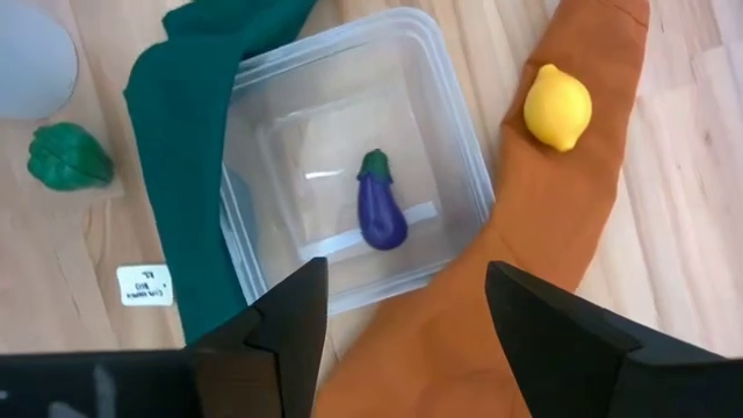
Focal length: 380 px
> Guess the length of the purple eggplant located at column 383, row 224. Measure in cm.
Best guess, 7 cm.
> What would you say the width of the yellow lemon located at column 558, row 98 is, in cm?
Around 5 cm across.
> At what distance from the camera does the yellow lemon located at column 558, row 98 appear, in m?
It's 0.26 m away.
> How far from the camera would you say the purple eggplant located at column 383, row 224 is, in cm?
27 cm, roughly.
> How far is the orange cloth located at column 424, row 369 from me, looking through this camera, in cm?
It's 27 cm away.
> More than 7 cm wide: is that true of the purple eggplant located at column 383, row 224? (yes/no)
No
